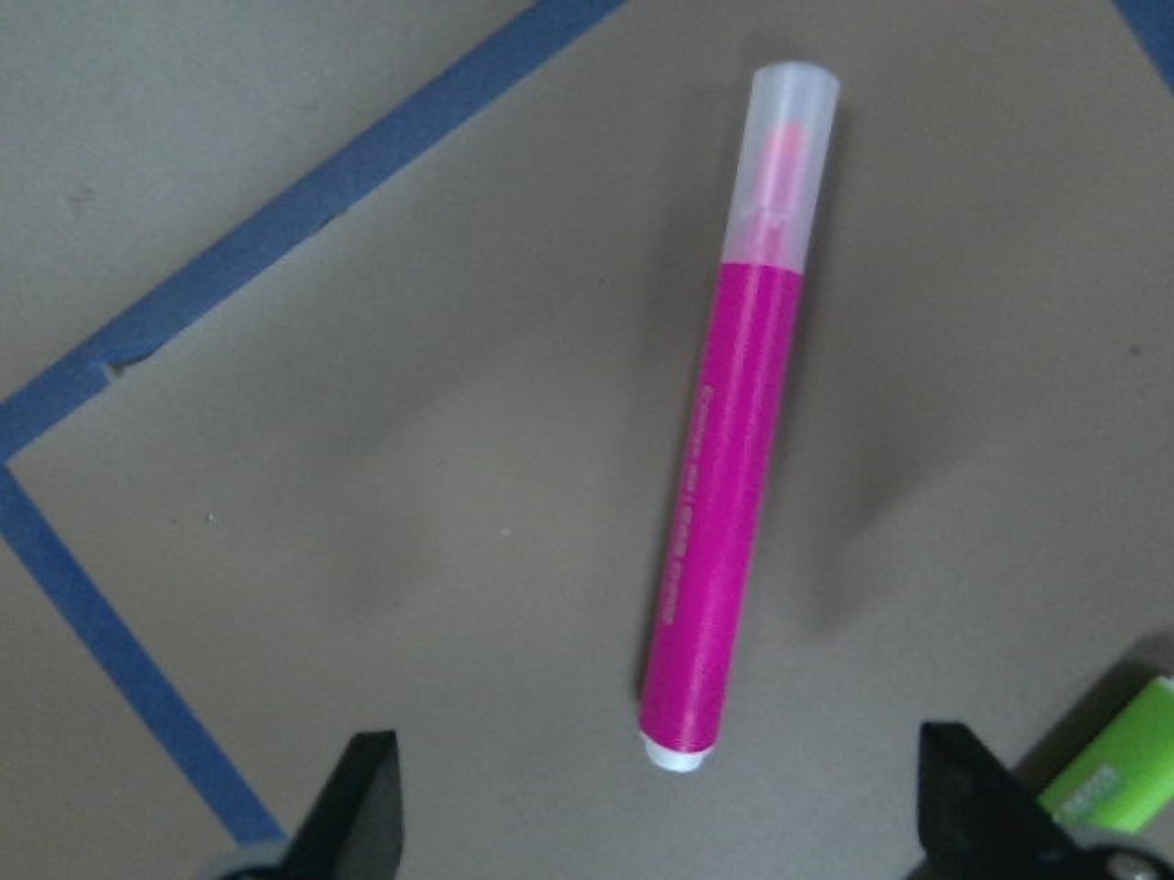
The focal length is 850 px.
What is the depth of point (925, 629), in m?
0.173
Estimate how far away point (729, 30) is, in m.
0.163
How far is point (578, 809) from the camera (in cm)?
18.0
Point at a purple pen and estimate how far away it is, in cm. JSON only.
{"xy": [793, 96], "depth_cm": 15.5}
